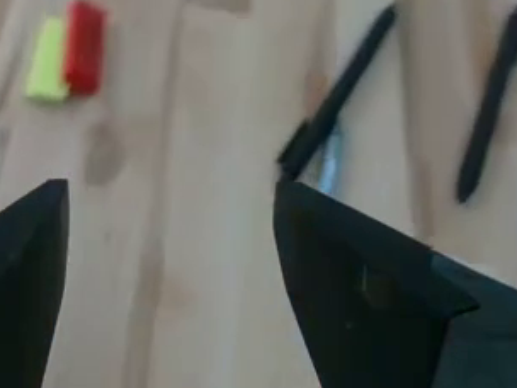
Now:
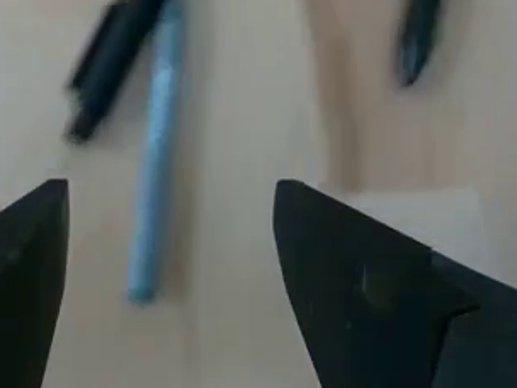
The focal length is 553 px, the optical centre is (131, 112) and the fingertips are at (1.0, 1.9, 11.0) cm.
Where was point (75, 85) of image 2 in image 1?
[281, 161]
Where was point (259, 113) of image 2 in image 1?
[379, 196]
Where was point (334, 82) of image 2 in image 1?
[420, 190]
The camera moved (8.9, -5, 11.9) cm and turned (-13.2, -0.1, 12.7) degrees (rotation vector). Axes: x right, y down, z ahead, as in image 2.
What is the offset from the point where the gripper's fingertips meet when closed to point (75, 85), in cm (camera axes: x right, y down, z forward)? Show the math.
Match in image 1: (281, 161)
Lens distortion: small
With the camera's turn undone = (281, 161) rotated by (13.2, 0.1, -12.7) degrees = (277, -1)
Shift in x = 277 - 75 = 202 px
Pixels from centre = 277 - 131 = 146 px
Depth = (focal length × move right - pixels from centre × move ahead) / shift = (553 × 8.9 - 146 × 11.9) / 202 = (4921.7 - 1737.4) / 202 = 3184.3 / 202 = 15.8 cm
Right of the camera = (x - centre x) × depth / focal length = (75 - 131) × 15.8 / 553 = -1.6 cm
Down from the camera = (y - centre y) × depth / focal length = (85 - 112) × 15.8 / 553 = -0.8 cm
Offset = (right, down, depth) - fingertips = (-1.6, -0.8, 15.8) - (1.0, 1.9, 11.0) = (-2.6, -2.7, 4.8) cm
Is that point where the fingertips would close? no
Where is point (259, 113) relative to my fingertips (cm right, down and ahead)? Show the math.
Match in image 1: (379, 196)
Lens distortion: small
With the camera's turn undone = (379, 196) rotated by (13.2, 0.1, -12.7) degrees = (379, 12)
Shift in x = 379 - 259 = 120 px
Pixels from centre = 379 - 131 = 248 px
Depth = (focal length × move right - pixels from centre × move ahead) / shift = (553 × 8.9 - 248 × 11.9) / 120 = (4921.7 - 2951.2) / 120 = 1970.5 / 120 = 16.4 cm
Right of the camera = (x - centre x) × depth / focal length = (259 - 131) × 16.4 / 553 = 3.8 cm
Down from the camera = (y - centre y) × depth / focal length = (113 - 112) × 16.4 / 553 = 0.0 cm
Offset = (right, down, depth) - fingertips = (3.8, 0.0, 16.4) - (1.0, 1.9, 11.0) = (2.8, -1.9, 5.4) cm
Is that point where the fingertips would close? no
